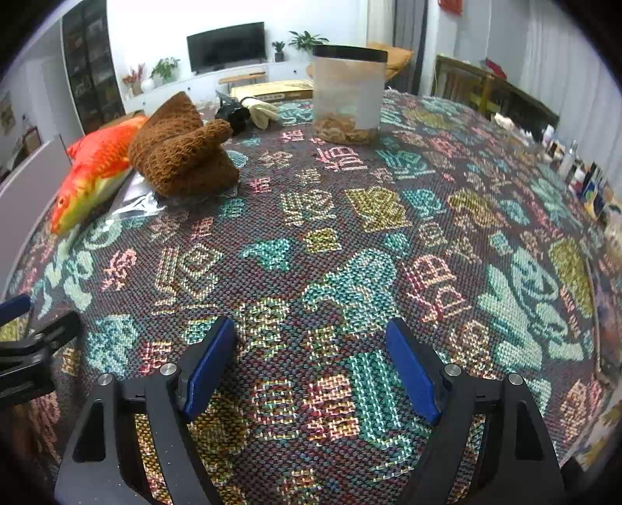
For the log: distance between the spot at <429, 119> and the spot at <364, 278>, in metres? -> Approx. 0.39m
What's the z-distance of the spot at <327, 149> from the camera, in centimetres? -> Approx. 24cm
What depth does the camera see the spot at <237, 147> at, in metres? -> Approx. 0.25m
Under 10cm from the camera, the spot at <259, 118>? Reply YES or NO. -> NO
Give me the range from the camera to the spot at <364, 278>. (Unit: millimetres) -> Approx. 139mm
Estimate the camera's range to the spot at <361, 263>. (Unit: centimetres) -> Approx. 15cm
